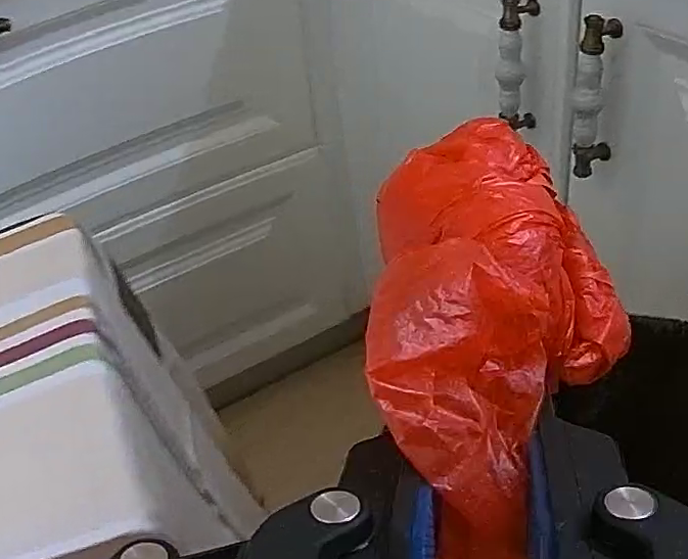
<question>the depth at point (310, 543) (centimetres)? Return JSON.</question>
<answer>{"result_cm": 7.5}</answer>
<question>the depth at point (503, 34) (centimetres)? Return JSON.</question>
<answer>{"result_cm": 40.2}</answer>
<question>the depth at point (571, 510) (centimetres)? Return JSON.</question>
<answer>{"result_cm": 7.7}</answer>
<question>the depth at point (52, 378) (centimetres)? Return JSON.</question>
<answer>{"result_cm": 26.1}</answer>
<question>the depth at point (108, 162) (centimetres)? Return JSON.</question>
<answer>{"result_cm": 68.6}</answer>
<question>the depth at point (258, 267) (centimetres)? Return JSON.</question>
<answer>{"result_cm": 87.3}</answer>
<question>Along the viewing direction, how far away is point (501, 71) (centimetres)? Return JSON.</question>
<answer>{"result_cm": 41.9}</answer>
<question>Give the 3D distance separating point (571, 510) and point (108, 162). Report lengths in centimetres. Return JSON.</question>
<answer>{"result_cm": 70.0}</answer>
